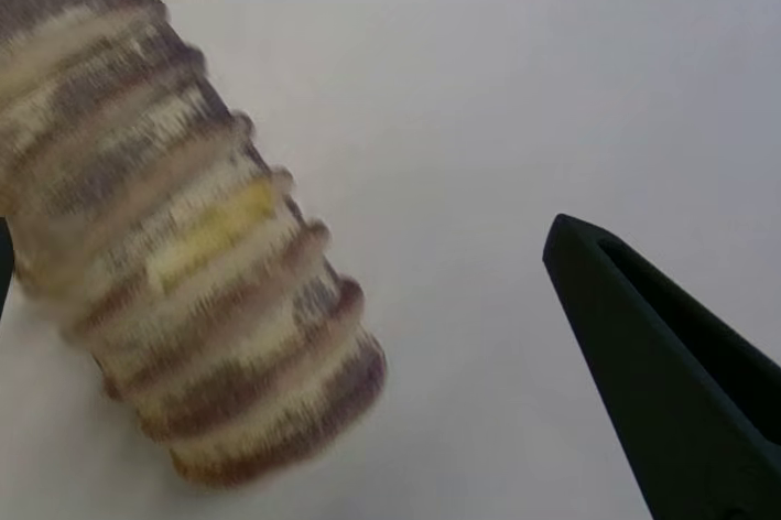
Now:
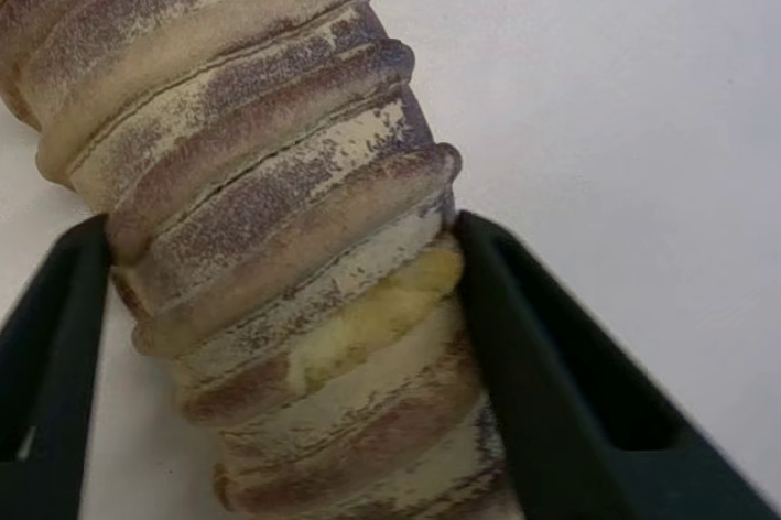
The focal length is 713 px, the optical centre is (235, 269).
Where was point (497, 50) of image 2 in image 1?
[271, 48]
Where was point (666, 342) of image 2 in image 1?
[420, 257]
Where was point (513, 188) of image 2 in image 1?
[294, 154]
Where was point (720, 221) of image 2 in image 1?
[451, 164]
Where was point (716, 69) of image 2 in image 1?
[437, 51]
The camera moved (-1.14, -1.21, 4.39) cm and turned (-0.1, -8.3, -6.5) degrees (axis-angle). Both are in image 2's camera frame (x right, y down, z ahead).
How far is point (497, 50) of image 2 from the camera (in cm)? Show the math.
Match in image 1: (271, 48)
Lens distortion: small
With the camera's turn undone = (271, 48) rotated by (0.1, 8.3, 6.5) degrees = (402, 54)
Parallax in x = 402 - 497 = -95 px
Pixels from centre = 402 - 235 = 167 px
Depth = (focal length * move right - pixels from centre * move ahead) / parallax = (713 * (-1.14) - 167 * 4.39) / (-95) = (-812.82 - 733.13) / (-95) = -1545.95 / (-95) = 16.3 cm
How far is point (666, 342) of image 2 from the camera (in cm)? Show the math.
Match in image 1: (420, 257)
Lens distortion: small
With the camera's turn undone = (420, 257) rotated by (0.1, 8.3, 6.5) degrees = (535, 283)
Parallax in x = 535 - 666 = -131 px
Pixels from centre = 535 - 235 = 300 px
Depth = (focal length * move right - pixels from centre * move ahead) / parallax = (713 * (-1.14) - 300 * 4.39) / (-131) = (-812.82 - 1317) / (-131) = -2129.82 / (-131) = 16.3 cm
